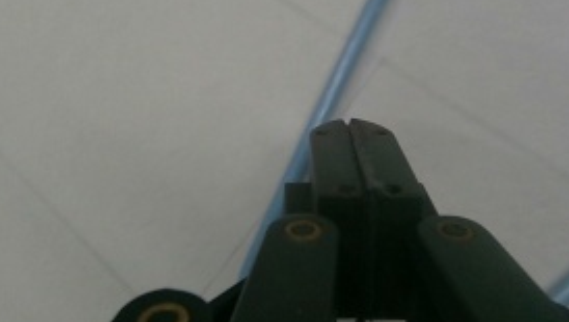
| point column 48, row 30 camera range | 0.151 m |
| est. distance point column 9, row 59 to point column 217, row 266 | 0.101 m |
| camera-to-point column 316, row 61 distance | 0.126 m |
